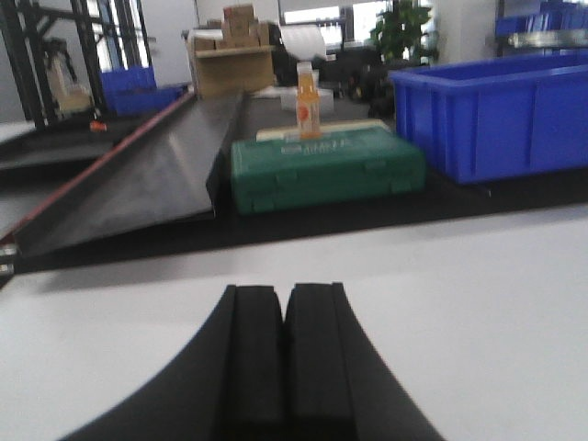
The direct distance between the white table seen at x=479, y=303 and point x=52, y=371 works out to 0.49 meters.
As for point x=52, y=371 and point x=415, y=259, the farther away is point x=415, y=259.
The camera is separated from the white table seen at x=479, y=303 by 0.54 meters.
The depth of point x=469, y=73 exceeds that of point x=112, y=252 by 0.30 meters.
In this image, the depth of point x=569, y=363 is roughly 0.44 meters.
The 3D distance between point x=569, y=363 and point x=501, y=401 comes to 0.09 meters.
The estimated depth of point x=536, y=139 from the camera is 0.80 meters.
